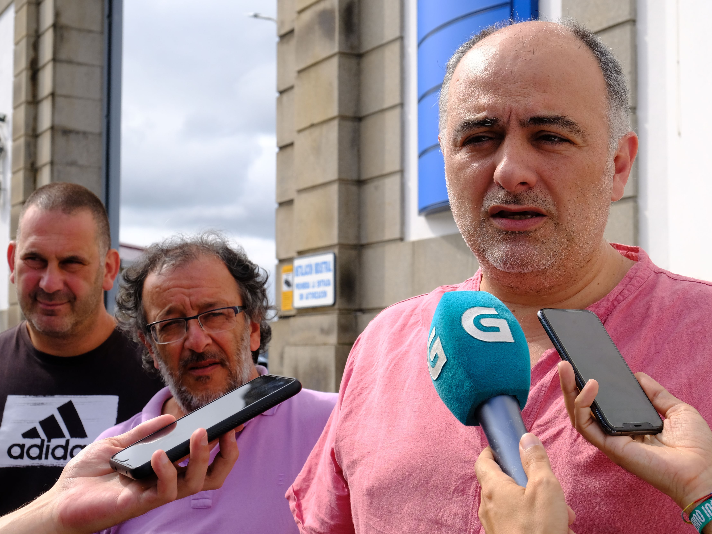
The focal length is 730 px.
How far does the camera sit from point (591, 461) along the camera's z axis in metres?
1.30

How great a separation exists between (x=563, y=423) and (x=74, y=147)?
976 centimetres

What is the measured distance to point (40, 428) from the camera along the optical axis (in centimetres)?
296

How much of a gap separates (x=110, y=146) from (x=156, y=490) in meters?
9.33

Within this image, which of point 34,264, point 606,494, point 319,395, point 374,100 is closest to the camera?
point 606,494

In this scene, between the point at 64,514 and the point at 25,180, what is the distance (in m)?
9.57

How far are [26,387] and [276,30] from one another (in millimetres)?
5017

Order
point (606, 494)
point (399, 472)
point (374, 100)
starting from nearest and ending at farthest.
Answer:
point (606, 494) → point (399, 472) → point (374, 100)

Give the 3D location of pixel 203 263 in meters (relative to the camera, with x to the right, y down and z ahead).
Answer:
(-0.58, -0.01, 2.73)

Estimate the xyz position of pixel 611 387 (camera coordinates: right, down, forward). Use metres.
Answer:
(0.42, 0.20, 1.19)

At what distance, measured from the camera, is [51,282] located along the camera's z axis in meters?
3.28

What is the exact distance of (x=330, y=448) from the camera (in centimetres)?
175

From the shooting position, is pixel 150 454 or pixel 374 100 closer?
pixel 150 454

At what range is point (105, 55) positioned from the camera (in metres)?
10.1

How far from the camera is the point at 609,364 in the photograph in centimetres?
124

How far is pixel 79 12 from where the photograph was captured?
10.00 meters

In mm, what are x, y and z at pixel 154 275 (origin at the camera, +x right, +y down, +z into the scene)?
(-762, 33, 2746)

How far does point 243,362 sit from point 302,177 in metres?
4.09

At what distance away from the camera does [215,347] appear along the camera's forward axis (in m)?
2.62

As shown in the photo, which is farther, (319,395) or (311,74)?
(311,74)

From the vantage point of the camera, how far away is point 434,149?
205 inches

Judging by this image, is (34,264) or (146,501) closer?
(146,501)

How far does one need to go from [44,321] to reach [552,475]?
2.76m
